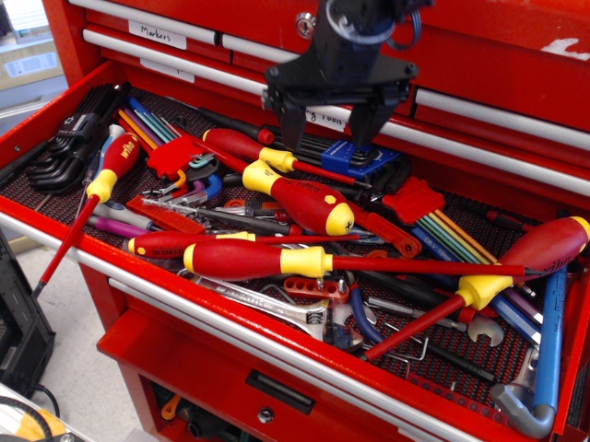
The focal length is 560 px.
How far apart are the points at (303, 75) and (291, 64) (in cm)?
1.1
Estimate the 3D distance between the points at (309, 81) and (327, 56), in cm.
1.8
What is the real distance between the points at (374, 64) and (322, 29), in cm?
4.0
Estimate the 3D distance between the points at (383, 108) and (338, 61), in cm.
5.9
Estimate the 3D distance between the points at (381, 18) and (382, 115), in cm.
8.9
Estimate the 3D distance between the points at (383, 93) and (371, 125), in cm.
2.5
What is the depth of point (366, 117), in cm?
39.9
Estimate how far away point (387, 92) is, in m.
0.37
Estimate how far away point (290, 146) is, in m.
0.40
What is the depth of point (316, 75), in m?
0.35
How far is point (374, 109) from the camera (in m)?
0.38
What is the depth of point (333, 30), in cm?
31.3
